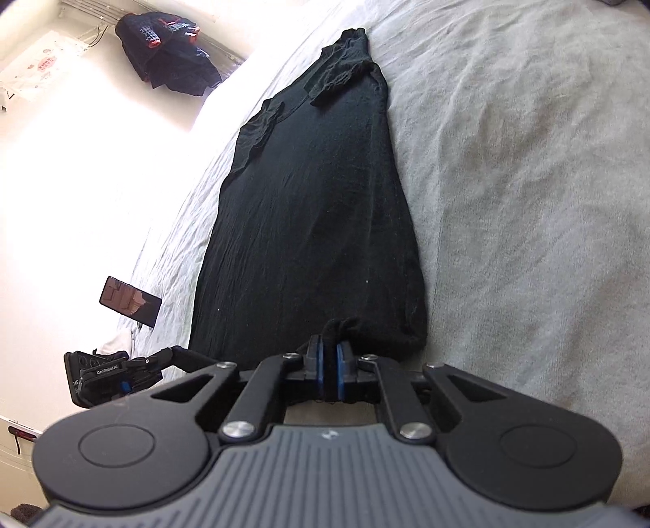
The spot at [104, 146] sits 1625 millimeters from the camera.
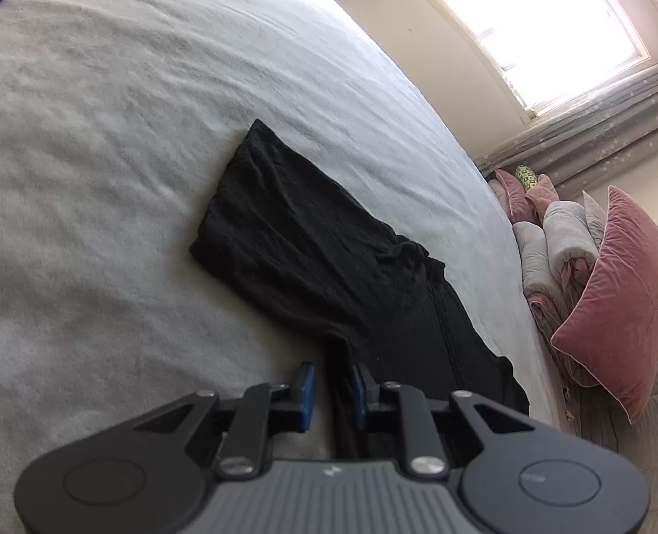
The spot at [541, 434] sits 61 millimeters from the camera.
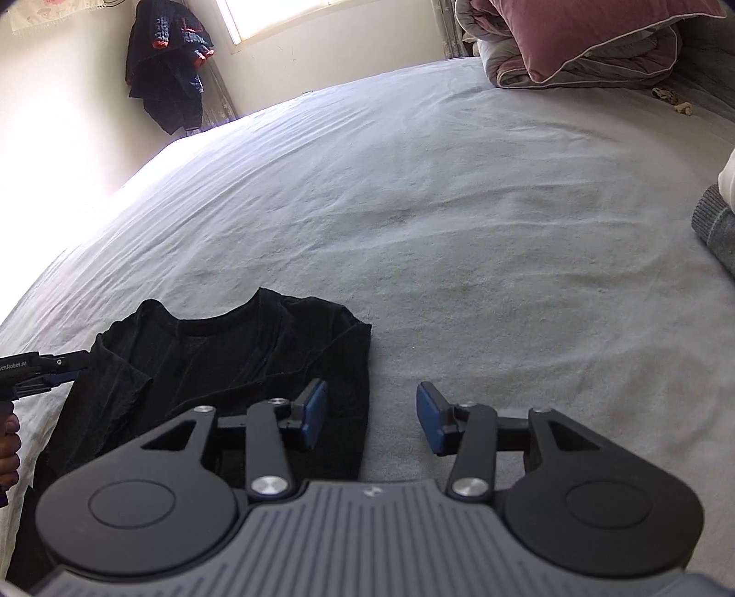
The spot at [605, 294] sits 173 millimeters from the camera.
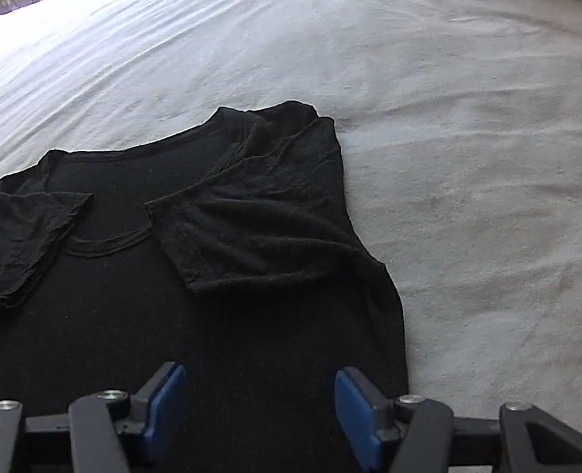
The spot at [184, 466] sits 198 millimeters from the camera.
